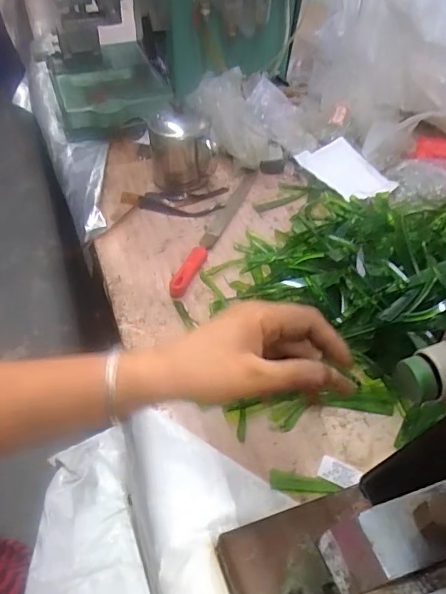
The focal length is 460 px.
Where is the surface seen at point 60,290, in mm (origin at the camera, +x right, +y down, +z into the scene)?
(-626, -22, 1733)

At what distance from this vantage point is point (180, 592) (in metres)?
0.349

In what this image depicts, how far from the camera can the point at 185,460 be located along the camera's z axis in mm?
411

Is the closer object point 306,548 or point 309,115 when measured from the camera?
point 306,548

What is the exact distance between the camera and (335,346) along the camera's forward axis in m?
0.331

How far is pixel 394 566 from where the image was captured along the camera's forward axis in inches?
8.13

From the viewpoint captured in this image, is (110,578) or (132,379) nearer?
(132,379)

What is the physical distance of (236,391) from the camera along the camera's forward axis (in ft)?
0.989

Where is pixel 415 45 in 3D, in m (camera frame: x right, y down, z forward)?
(0.285, -0.374, 0.732)

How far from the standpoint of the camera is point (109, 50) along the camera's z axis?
1.042m

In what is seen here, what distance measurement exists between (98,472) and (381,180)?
1.885 feet

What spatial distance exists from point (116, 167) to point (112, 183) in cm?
2.4

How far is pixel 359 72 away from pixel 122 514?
73.7 cm

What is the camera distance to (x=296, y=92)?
2.734 feet

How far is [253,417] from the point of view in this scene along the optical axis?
45.2 centimetres

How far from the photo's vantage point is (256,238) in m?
0.640

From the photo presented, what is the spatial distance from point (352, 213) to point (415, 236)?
0.098 meters

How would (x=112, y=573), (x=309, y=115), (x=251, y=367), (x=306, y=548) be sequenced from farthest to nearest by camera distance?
1. (x=309, y=115)
2. (x=112, y=573)
3. (x=306, y=548)
4. (x=251, y=367)

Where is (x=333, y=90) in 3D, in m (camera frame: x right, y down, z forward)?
(0.178, -0.334, 0.781)

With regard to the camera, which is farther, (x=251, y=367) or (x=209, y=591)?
(x=209, y=591)

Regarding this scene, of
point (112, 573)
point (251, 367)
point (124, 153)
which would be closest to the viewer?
point (251, 367)

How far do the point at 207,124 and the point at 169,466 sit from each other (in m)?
0.449

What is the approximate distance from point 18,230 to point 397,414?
65.54 inches
